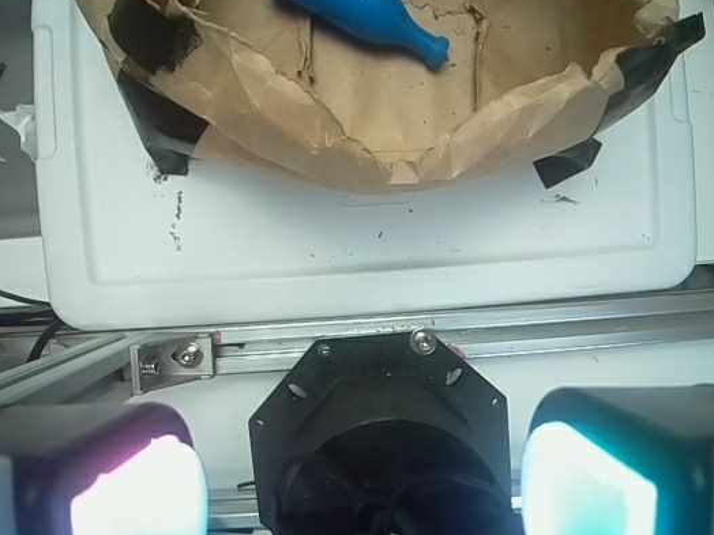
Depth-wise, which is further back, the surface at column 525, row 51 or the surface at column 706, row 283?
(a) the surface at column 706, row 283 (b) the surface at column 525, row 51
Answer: a
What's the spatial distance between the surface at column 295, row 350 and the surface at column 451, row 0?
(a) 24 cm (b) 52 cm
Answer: a
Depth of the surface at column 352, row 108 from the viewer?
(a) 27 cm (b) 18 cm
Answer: a
